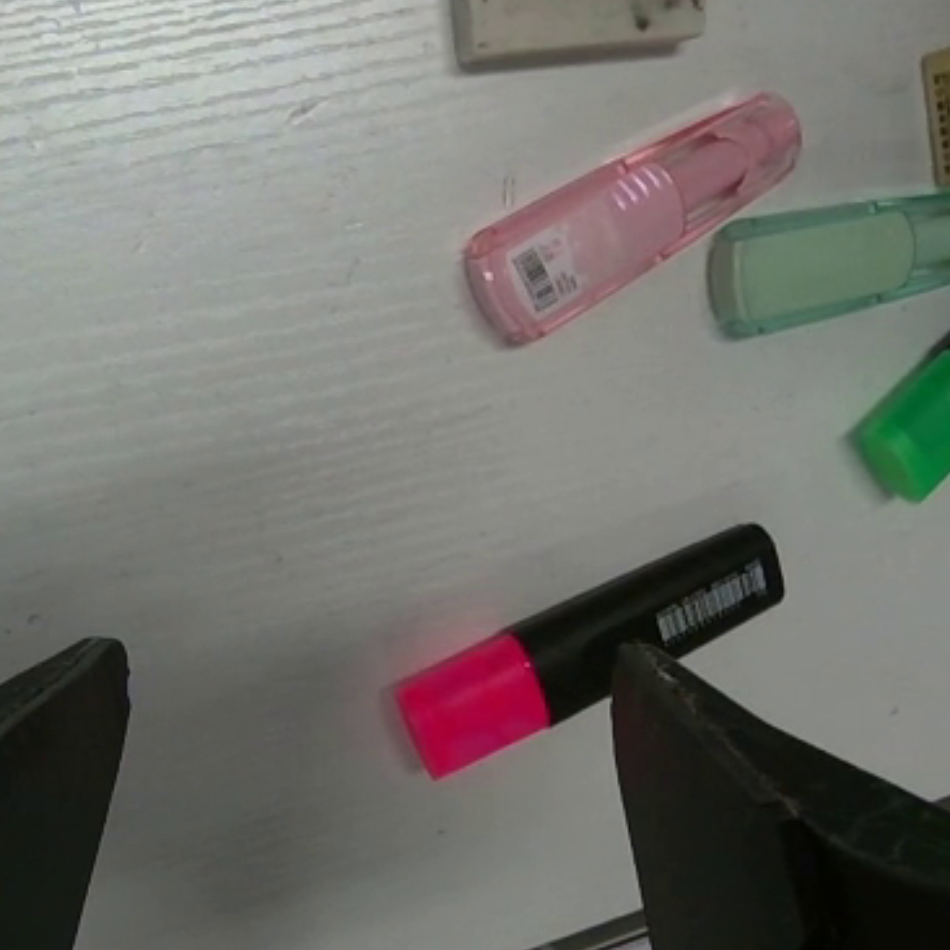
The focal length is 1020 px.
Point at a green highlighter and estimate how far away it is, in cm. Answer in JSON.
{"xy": [787, 271], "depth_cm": 24.1}
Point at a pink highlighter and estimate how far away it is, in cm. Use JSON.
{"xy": [538, 268], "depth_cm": 22.3}
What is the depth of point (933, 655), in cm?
30.0
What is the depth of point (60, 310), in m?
0.212
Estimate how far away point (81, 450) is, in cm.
22.0
